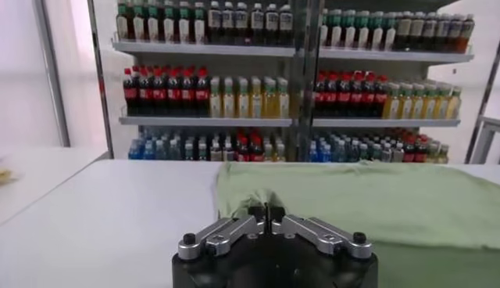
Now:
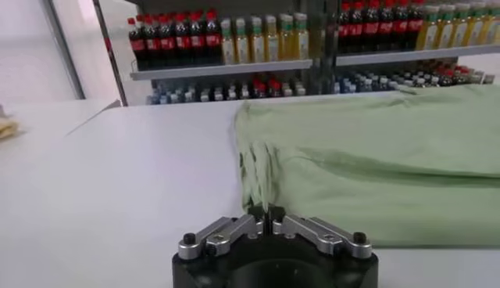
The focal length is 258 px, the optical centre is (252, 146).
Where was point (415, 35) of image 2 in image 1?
[381, 106]
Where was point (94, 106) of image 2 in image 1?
[83, 155]
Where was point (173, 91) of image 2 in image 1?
[158, 137]
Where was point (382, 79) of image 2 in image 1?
[354, 141]
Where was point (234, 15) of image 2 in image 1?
[223, 74]
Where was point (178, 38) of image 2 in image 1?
[169, 90]
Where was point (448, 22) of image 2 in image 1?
[408, 98]
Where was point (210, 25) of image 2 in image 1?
[200, 81]
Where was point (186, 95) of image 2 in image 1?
[171, 142]
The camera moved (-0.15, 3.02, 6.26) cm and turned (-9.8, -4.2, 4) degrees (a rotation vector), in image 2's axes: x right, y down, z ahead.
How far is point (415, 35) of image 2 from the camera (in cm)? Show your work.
Match in image 1: (381, 106)
Lens distortion: small
Without the rotation = (381, 106) rotated by (9.8, 4.2, -4) degrees = (407, 46)
Parallax in y = 46 - 35 = 11 px
Pixels from centre = 46 - 146 = -100 px
Depth = (focal length * move down - pixels from centre * move ahead) / parallax = (258 * 3.02 - (-100) * 6.26) / 11 = (779.16 - (-626)) / 11 = 1405.16 / 11 = 127.7 cm
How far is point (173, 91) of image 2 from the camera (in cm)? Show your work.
Match in image 1: (158, 137)
Lens distortion: small
Without the rotation = (158, 137) rotated by (9.8, 4.2, -4) degrees = (175, 99)
Parallax in y = 99 - 91 = 8 px, too small to triangulate
Depth ~ 139.1 cm
